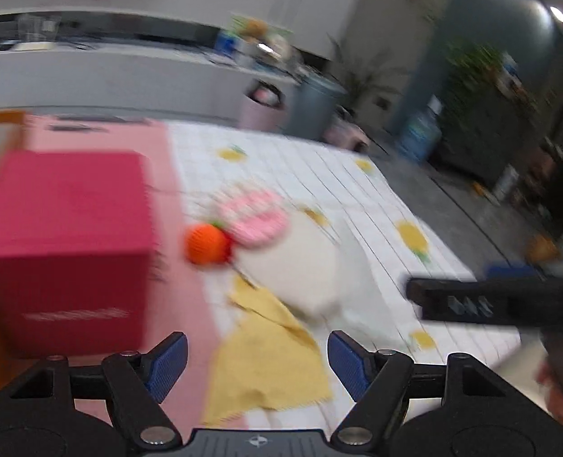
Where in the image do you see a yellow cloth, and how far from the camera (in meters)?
(269, 361), 0.268 meters

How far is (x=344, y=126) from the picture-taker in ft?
6.362

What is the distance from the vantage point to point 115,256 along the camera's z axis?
15.1cm

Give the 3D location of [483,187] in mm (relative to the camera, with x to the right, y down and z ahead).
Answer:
(2235, -499, 3230)

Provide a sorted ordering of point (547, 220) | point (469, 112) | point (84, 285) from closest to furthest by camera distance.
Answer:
point (84, 285) < point (469, 112) < point (547, 220)

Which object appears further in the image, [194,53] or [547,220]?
[547,220]

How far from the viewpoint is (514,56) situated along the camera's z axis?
2528 millimetres

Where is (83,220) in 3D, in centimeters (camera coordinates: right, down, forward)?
(-10.4, -0.6, 15.6)

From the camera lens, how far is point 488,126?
2730 mm

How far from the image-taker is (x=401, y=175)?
224.2 cm

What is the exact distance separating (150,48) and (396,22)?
1695 mm

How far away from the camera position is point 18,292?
13.8 cm

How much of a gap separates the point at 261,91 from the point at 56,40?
1146 millimetres

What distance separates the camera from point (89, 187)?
0.179m

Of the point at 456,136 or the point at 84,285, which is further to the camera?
the point at 456,136

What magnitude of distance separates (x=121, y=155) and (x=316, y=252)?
22.5 centimetres

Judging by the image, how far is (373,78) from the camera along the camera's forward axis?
2114 millimetres

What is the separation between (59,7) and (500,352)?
2157 mm
